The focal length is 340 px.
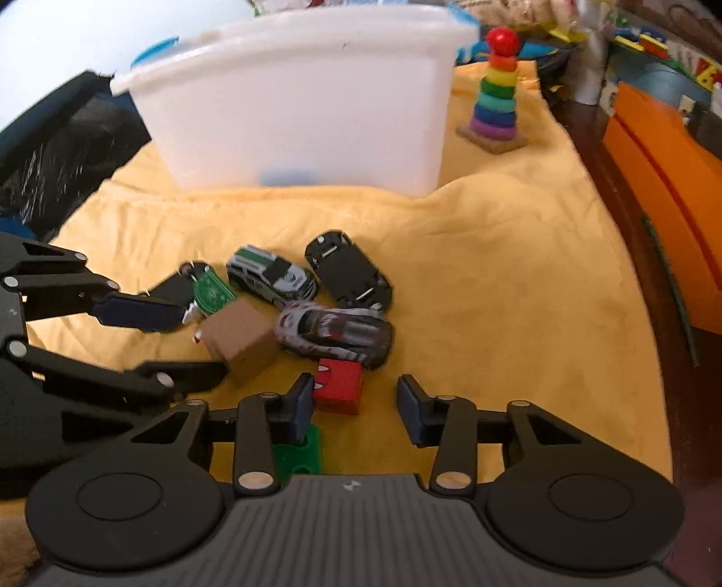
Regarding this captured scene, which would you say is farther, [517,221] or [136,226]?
[136,226]

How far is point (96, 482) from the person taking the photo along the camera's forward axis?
44 mm

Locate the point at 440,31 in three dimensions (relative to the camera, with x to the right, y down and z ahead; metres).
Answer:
(0.043, -0.145, 0.131)

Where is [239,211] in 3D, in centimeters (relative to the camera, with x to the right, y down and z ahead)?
(-9.7, -7.6, 25.2)

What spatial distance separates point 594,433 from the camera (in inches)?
5.21

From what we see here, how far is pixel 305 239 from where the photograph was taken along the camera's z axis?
22.9 centimetres

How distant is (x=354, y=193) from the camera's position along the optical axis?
0.24m

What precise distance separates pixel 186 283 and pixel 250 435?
15.9 cm

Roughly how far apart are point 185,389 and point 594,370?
0.677ft

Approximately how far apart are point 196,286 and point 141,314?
1.73 inches

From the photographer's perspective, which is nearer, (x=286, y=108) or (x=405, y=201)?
(x=286, y=108)

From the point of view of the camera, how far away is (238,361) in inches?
6.14

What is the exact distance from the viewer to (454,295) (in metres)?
0.19

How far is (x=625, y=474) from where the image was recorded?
0.05 metres

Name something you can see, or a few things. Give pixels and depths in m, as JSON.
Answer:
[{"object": "green brick", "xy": [299, 454], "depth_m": 0.123}, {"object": "red block", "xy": [338, 386], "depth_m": 0.147}, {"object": "white bin", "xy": [293, 112], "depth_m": 0.195}]

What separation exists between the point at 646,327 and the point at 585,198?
12.2 centimetres

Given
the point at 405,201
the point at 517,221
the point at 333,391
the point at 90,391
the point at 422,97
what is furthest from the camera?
the point at 405,201

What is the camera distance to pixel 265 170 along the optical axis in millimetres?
241
